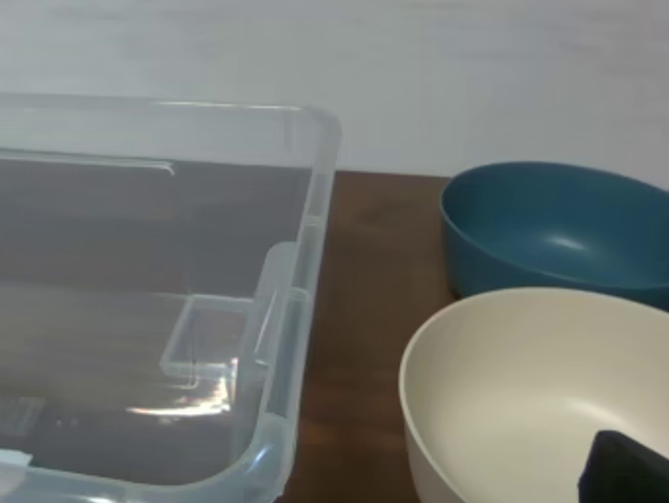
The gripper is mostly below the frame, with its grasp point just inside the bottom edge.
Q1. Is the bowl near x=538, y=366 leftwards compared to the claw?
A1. Nope.

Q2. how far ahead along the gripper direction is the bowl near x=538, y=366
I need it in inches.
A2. Roughly 7.8in.

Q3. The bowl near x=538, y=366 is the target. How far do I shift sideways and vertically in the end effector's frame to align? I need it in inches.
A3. Right by 5.4in, down by 4.7in.

